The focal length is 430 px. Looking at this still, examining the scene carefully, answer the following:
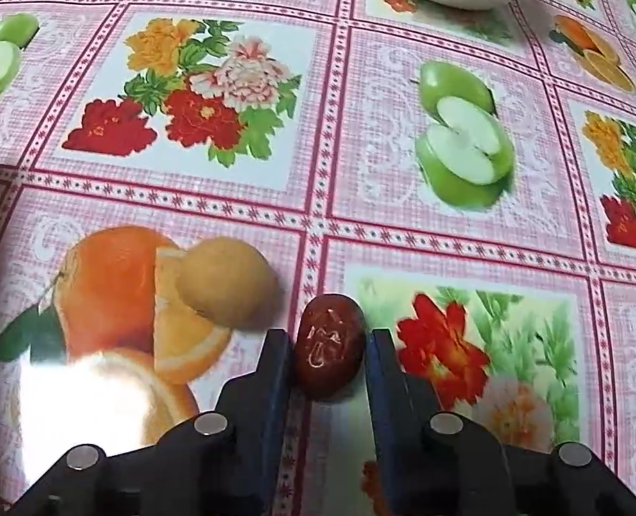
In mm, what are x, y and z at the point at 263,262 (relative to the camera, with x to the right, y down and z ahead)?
(-16, 1, 125)

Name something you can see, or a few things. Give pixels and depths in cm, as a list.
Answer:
- dark red jujube [329, 350]: 11.6 cm
- tan round fruit [227, 279]: 11.5 cm

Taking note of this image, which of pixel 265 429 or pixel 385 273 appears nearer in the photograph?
pixel 265 429

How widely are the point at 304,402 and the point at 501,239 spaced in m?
0.10

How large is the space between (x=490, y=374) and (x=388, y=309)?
4.3 cm

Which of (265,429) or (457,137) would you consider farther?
(457,137)

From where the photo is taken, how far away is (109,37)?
0.18m

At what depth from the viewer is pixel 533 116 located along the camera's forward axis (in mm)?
192

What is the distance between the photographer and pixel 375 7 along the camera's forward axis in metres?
0.21

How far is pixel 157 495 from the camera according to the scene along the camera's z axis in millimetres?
60

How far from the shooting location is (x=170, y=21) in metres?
0.18

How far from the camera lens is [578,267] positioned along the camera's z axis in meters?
0.16

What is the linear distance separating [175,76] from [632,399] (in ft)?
0.79

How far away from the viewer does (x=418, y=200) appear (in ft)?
0.53

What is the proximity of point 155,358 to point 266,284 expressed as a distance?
42 mm

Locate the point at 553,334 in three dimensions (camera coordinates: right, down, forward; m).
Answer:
(0.089, 0.030, 0.144)

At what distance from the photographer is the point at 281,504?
0.360 feet

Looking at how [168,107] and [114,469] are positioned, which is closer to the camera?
[114,469]
